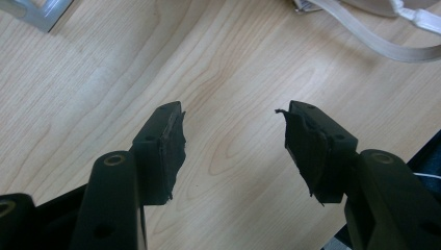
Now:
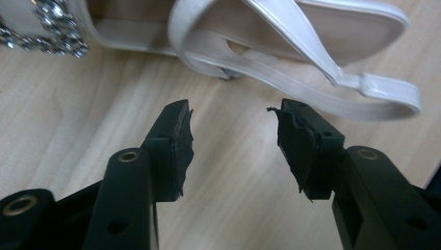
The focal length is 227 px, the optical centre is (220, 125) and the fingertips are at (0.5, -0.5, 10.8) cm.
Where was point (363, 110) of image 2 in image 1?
[405, 53]
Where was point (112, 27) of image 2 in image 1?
out of view
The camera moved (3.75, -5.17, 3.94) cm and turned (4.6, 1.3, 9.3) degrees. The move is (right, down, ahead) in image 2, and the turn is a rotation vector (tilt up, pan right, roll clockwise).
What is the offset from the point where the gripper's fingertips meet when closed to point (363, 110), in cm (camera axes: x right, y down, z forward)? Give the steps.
Match in image 1: (405, 53)
Lens distortion: small
Corrected for the turn = (405, 53) rotated by (-4.6, -1.3, -9.3) degrees = (380, 47)
Disparity in y = 47 - 110 = -63 px
Pixels from centre = 47 - 125 = -78 px
Depth = (focal length · move down - pixels from centre · move ahead) / disparity = (227 · (-5.17) - (-78) · 3.94) / (-63) = (-1173.59 - (-307.32)) / (-63) = -866.27 / (-63) = 13.8 cm
Right of the camera = (x - centre x) · depth / focal length = (363 - 220) · 13.8 / 227 = 8.7 cm
Down from the camera = (y - centre y) · depth / focal length = (110 - 125) · 13.8 / 227 = -0.9 cm
Offset = (right, down, depth) - fingertips = (8.7, -0.9, 13.8) - (0.5, -0.5, 10.8) = (8.2, -0.4, 3.0) cm
Between the fingers? no
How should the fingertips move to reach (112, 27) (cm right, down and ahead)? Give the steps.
Match in image 1: out of view, so can't triangulate
Depth by eye ≈ 14.0 cm
Right of the camera = (x - centre x) · depth / focal length = (112 - 220) · 14.0 / 227 = -6.7 cm
Down from the camera = (y - centre y) · depth / focal length = (27 - 125) · 14.0 / 227 = -6.0 cm
Offset = (right, down, depth) - fingertips = (-6.7, -6.0, 14.0) - (0.5, -0.5, 10.8) = (-7.2, -5.5, 3.2) cm
Between the fingers? no
